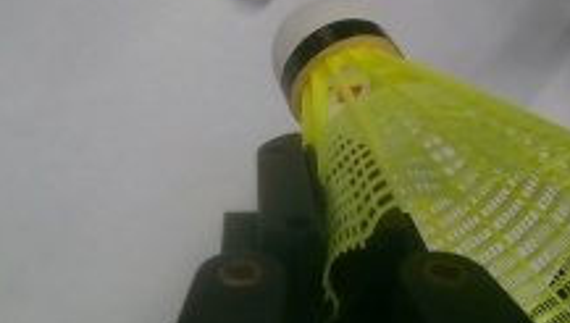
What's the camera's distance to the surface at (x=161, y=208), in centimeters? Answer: Approx. 27.9 cm.
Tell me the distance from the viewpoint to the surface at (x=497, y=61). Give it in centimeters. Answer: Approx. 38.3 cm.
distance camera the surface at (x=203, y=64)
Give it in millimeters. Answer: Approx. 302 mm.
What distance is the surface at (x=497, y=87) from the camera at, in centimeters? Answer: Approx. 37.9 cm.
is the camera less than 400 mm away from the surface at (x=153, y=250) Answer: Yes.
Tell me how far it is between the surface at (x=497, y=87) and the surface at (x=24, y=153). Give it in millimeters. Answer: Approx. 290 mm.
